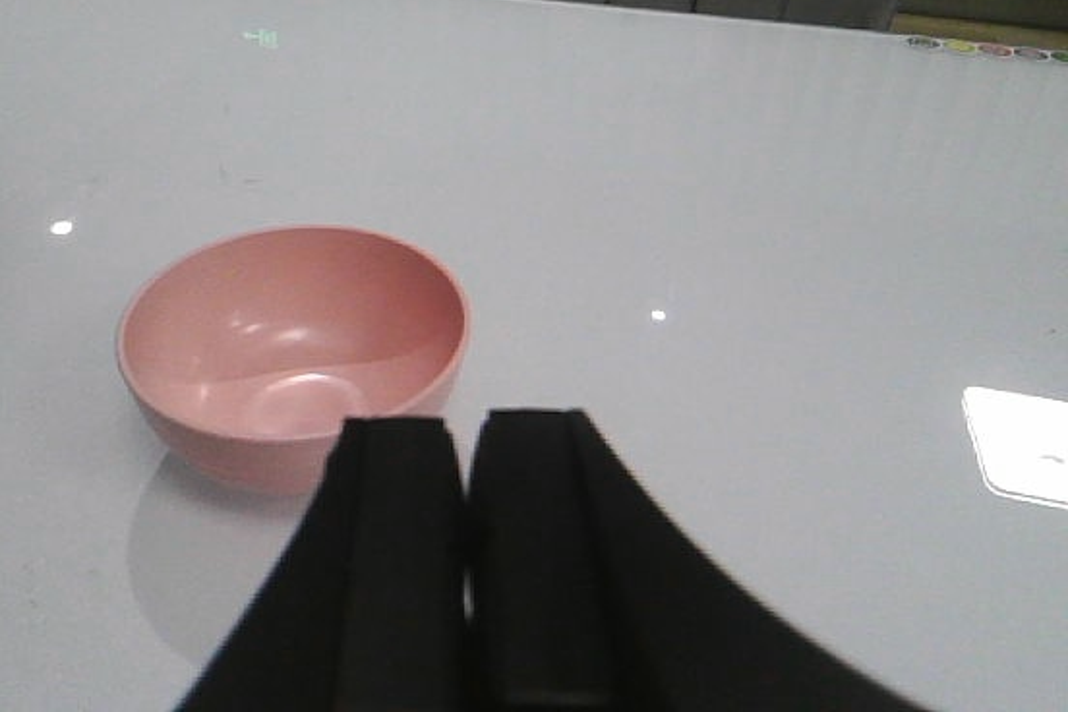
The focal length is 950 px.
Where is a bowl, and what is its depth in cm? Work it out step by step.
Location: (283, 333)
Opposite edges: (155, 429), (433, 259)
Size in the image = √((433 − 155)² + (429 − 259)²) = 326 px
Physical size ≈ 13.3 cm
Distance = focal length × physical size / size in the image = 950 × 13.3 / 326 = 38.8 cm
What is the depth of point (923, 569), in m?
0.348
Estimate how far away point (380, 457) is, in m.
0.107
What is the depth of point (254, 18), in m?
0.813
